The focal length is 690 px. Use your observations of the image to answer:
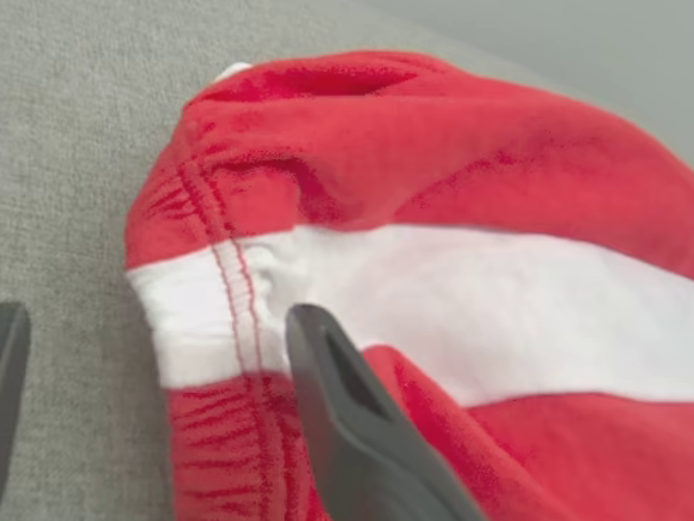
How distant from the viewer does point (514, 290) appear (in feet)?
0.481

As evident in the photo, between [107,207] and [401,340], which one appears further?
[107,207]

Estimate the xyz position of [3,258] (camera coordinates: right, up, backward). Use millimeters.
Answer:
(-73, 1, -136)

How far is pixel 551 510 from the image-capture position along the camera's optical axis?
120mm

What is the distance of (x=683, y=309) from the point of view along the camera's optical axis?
17.8 centimetres

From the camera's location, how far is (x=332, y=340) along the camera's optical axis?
0.095m

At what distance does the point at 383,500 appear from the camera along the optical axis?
7.4cm

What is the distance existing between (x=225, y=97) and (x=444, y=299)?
0.192ft

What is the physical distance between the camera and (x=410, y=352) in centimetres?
13.7

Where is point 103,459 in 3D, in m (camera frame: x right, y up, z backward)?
(-0.045, -0.038, -0.124)

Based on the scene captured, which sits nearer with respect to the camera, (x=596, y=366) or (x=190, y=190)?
(x=190, y=190)

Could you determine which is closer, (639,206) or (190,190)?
(190,190)

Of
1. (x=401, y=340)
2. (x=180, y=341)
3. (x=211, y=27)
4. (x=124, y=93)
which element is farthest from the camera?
(x=211, y=27)

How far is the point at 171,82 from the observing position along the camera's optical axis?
20.7 centimetres

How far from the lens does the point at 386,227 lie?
14.5cm

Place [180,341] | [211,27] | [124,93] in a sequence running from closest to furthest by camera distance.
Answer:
[180,341]
[124,93]
[211,27]

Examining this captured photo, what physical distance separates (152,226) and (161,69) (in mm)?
112

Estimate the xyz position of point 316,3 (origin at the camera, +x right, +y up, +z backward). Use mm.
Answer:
(-14, 112, -308)

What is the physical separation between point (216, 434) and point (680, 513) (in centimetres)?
8.5

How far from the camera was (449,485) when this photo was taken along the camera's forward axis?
76mm

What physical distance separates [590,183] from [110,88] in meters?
0.125

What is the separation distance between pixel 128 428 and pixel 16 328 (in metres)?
0.049

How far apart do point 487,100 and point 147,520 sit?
107mm
